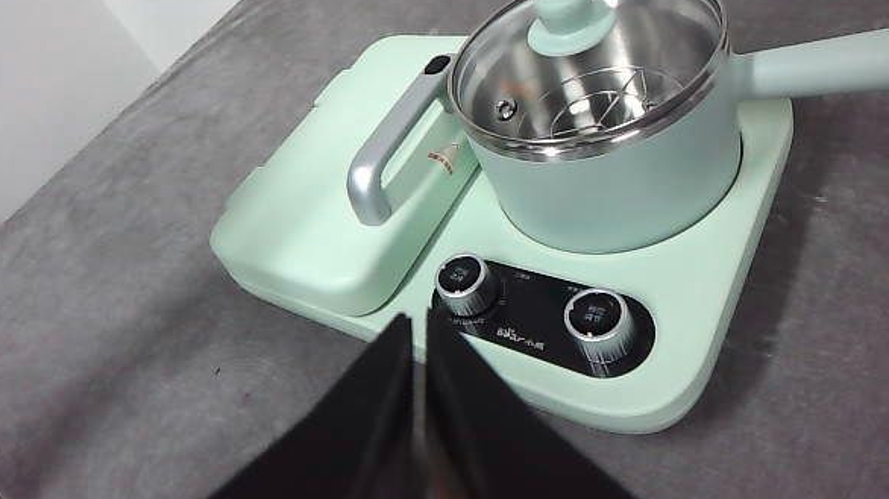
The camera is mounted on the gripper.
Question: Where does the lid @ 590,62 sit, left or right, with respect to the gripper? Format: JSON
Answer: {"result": "right"}

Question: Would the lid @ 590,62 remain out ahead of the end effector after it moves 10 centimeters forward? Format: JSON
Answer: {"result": true}

